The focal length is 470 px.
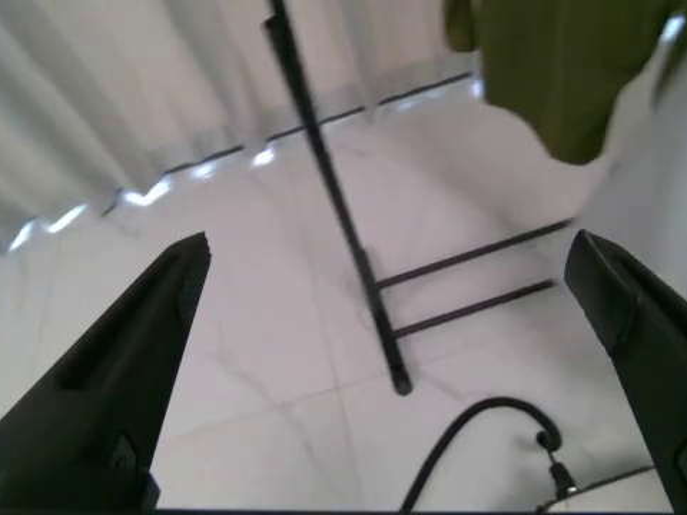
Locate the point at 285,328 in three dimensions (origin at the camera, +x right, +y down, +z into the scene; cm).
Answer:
(-14.5, 18.0, 118.2)

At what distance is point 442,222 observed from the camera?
126.7cm

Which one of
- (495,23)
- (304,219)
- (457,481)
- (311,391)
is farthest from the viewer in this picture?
(304,219)

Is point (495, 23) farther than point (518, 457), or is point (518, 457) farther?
point (518, 457)

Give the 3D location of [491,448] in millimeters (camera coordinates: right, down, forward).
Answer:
(297, 383, 920)

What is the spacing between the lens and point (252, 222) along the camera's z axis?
1413 mm

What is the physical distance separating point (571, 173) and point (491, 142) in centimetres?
25.2

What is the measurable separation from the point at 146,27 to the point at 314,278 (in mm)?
800

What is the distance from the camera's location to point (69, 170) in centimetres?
142.8

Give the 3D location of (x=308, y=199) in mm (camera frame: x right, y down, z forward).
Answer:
(-104, -175, 1421)

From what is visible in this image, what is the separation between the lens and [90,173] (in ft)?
4.871

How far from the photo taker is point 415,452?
0.948m

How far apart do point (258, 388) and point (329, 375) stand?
0.572 feet

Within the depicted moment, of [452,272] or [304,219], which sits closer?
[452,272]

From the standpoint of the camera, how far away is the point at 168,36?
1.266m

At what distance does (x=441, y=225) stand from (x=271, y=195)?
1.780ft

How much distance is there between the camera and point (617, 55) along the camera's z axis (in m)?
0.612

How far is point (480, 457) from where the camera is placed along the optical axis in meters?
0.916

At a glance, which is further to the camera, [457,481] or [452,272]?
[452,272]

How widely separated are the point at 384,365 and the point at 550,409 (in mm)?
359

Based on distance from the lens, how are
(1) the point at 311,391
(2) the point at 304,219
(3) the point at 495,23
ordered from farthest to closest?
(2) the point at 304,219 > (1) the point at 311,391 > (3) the point at 495,23

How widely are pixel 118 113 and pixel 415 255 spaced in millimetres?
992

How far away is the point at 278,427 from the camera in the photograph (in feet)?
3.412
